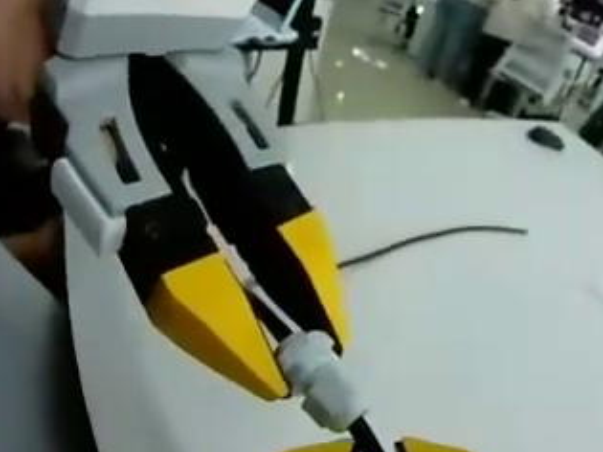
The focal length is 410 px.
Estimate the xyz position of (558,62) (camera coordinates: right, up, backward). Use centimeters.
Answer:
(171.4, 117.0, -222.4)

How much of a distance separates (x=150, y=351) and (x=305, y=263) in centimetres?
22.7

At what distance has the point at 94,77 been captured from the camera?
4.62 inches

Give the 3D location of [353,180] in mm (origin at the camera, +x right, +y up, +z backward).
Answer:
(68, 60, -533)

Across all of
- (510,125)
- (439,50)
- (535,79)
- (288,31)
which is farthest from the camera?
(439,50)

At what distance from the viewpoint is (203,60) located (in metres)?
0.15

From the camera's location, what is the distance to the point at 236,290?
114mm

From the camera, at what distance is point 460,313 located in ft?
1.24

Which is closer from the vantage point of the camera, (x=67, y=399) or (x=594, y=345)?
(x=67, y=399)

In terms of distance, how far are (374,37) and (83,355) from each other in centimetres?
470.5

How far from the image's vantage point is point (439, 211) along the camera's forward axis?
0.51 meters

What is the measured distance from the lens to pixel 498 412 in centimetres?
29.0

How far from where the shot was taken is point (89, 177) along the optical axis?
0.11 metres

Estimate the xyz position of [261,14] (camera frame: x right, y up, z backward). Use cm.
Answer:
(-7.3, 33.2, -57.8)

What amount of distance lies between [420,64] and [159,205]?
13.710 feet

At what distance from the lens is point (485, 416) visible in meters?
0.29

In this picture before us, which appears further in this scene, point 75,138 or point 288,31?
point 288,31

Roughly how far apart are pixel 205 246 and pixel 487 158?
67.4 centimetres

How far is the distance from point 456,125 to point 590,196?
31.2 cm

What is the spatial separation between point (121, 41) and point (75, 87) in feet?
0.07

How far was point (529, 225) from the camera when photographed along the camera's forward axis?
1.724ft

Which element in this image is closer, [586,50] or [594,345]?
[594,345]

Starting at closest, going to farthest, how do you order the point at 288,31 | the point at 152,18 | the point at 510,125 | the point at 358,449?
the point at 358,449 < the point at 152,18 < the point at 288,31 < the point at 510,125
